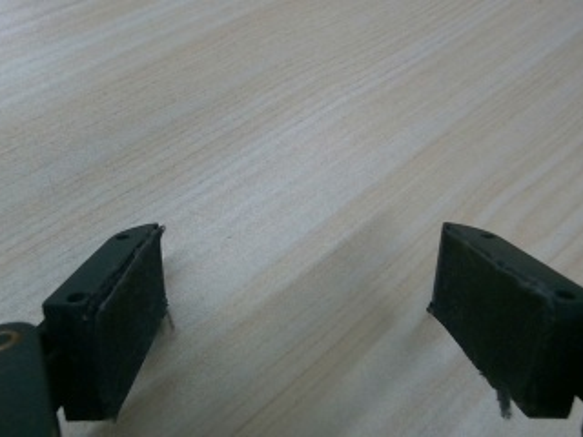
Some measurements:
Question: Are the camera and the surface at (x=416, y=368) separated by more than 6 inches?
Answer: no

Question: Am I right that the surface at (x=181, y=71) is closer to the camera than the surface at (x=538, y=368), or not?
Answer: no

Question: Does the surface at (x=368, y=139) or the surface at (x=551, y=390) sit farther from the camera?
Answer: the surface at (x=368, y=139)

